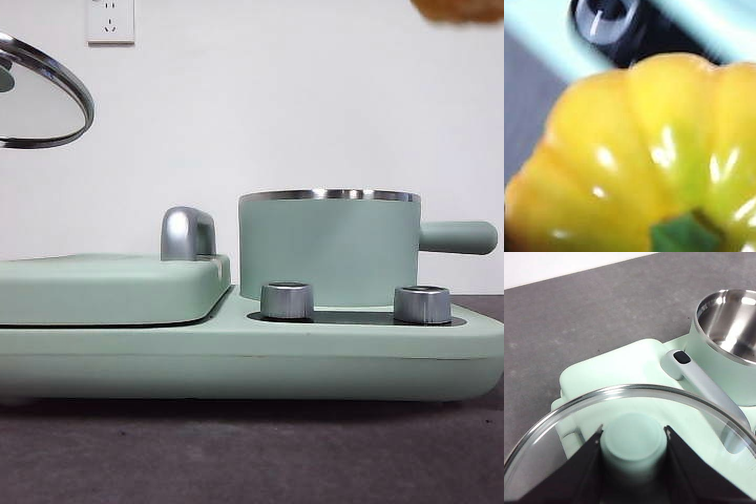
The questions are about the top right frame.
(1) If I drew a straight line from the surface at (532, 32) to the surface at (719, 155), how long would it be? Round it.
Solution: 26 centimeters
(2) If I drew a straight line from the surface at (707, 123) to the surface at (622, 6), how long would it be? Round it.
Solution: 22 centimeters
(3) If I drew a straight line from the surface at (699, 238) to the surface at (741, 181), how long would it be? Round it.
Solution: 1 centimeter
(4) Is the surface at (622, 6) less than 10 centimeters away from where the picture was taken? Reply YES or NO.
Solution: NO
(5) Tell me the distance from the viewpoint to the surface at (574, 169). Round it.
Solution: 10 centimeters
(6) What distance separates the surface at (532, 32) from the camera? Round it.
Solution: 34 centimeters
